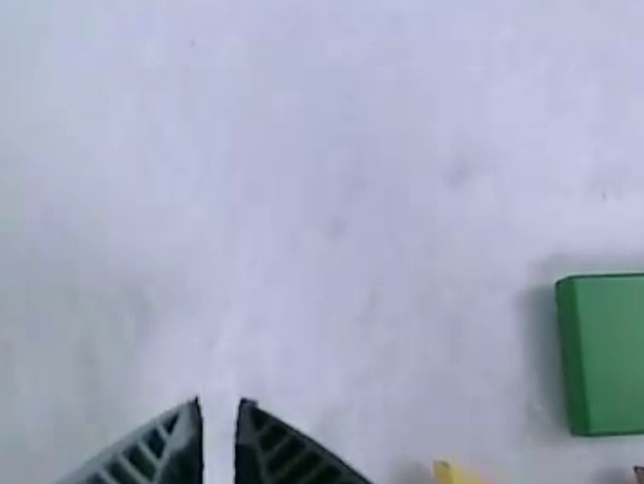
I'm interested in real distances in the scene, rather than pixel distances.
Measured point to point, point (455, 464) and point (91, 201) are 9.6cm apart.
The direct distance between point (327, 179) and point (57, 239) works out to 6.0cm.
From the camera's viewpoint, the closer of point (57, 239) and point (186, 429) is point (186, 429).
The distance from the camera to point (327, 179) is 17.5cm.
The estimated depth of point (182, 387) from the camera is 15.9cm.
Measured from the camera, point (455, 464) is 16.4cm away.
